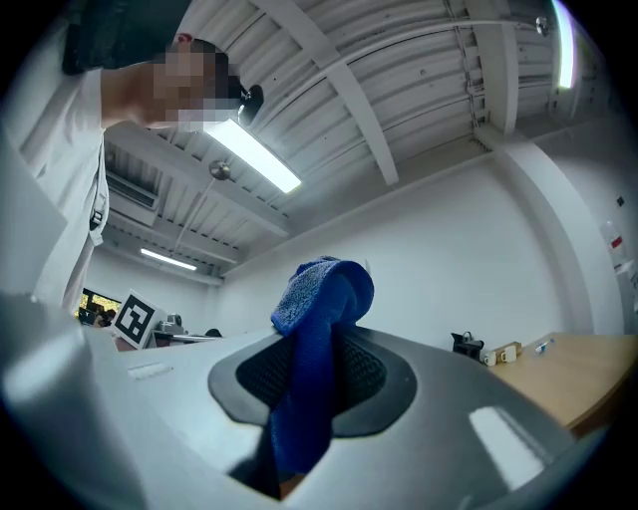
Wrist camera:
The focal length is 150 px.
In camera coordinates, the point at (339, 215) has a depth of 1.71 m.
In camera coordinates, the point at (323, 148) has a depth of 1.33 m.
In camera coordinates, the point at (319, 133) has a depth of 1.19 m.
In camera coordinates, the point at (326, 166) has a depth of 1.52 m.
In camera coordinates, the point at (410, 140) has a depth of 1.21 m.
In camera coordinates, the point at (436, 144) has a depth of 1.20 m.
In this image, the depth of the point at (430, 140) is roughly 1.18 m.
